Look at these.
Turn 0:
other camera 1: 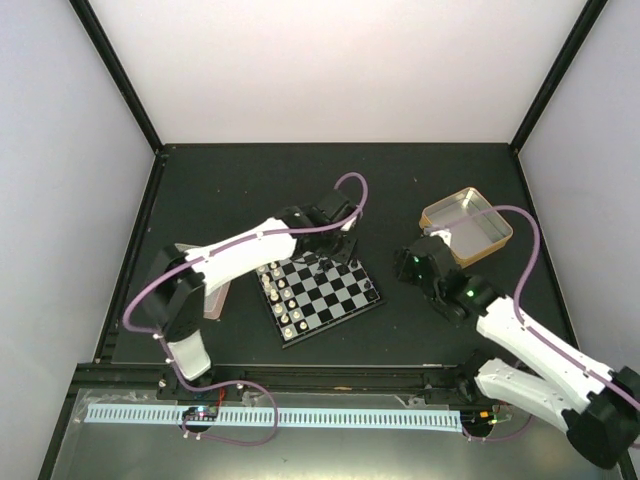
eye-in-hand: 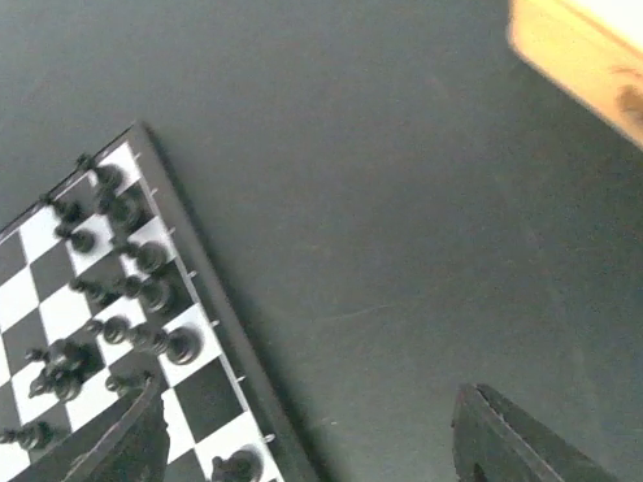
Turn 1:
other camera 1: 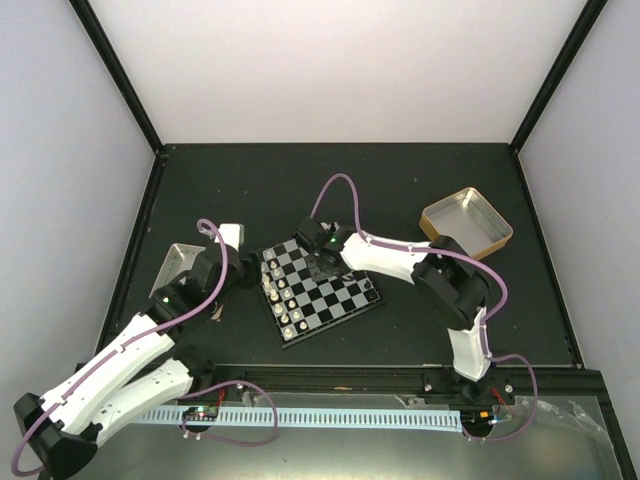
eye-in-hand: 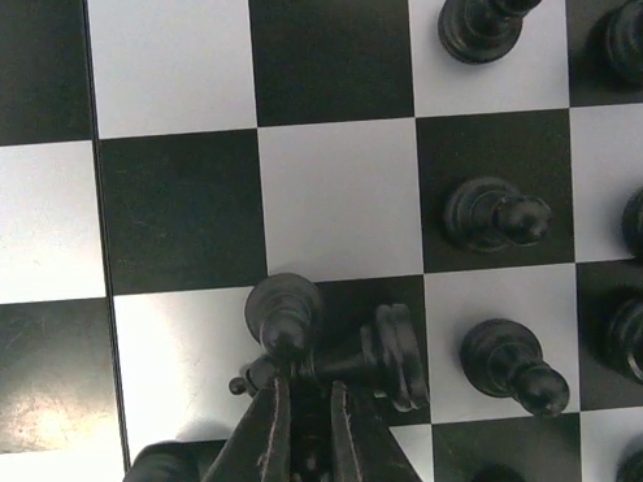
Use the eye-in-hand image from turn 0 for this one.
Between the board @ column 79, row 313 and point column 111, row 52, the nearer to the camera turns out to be the board @ column 79, row 313.
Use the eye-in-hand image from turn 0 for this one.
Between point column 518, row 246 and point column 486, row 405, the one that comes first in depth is point column 486, row 405.
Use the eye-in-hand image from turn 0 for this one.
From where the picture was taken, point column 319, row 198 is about 28.1 centimeters away.
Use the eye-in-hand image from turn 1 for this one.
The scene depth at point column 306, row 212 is 10.2 centimeters.
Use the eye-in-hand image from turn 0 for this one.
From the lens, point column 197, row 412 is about 24.6 centimeters away.
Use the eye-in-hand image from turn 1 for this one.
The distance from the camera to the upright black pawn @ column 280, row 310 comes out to 8.3 centimeters.
